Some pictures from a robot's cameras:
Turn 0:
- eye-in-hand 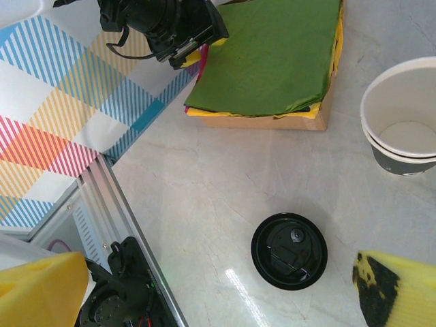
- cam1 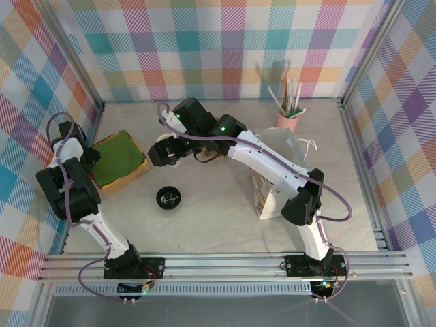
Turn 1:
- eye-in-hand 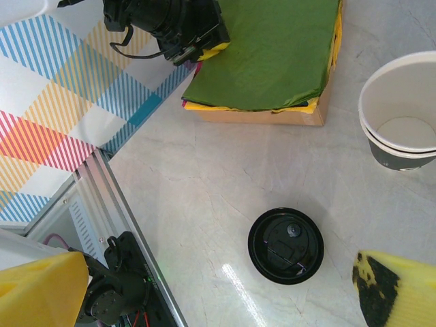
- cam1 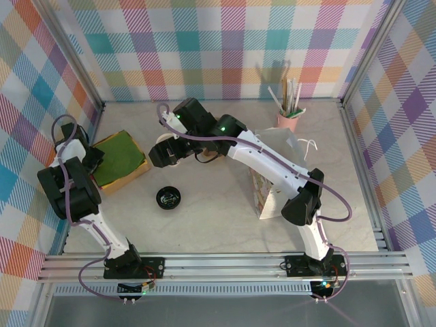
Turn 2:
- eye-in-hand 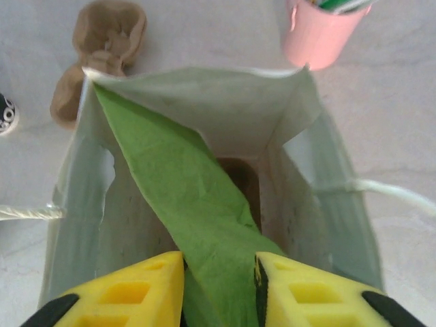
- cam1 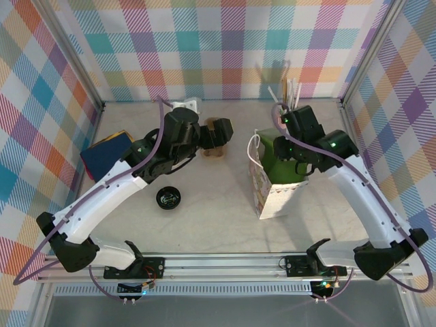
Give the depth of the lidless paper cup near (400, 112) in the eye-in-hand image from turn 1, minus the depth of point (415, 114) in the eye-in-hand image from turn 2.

-8.2 cm

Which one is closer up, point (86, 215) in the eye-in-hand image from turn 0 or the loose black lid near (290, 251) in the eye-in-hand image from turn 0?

The loose black lid near (290, 251) in the eye-in-hand image from turn 0

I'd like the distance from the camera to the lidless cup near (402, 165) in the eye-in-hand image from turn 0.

Around 25.0 cm

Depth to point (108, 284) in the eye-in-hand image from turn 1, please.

Around 34.0 cm

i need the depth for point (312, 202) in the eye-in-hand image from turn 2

Around 16.2 cm

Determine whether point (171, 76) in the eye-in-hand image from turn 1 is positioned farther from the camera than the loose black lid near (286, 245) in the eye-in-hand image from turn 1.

Yep

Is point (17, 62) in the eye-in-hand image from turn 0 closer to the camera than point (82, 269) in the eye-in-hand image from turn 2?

Nope

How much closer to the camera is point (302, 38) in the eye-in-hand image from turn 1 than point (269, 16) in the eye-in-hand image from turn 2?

7.3 cm

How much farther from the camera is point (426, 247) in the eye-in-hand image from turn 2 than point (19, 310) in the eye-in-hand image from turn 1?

28.3 cm

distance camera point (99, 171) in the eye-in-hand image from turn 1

Around 56.9 cm

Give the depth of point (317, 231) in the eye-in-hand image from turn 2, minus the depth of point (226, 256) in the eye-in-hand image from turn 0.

-23.0 cm

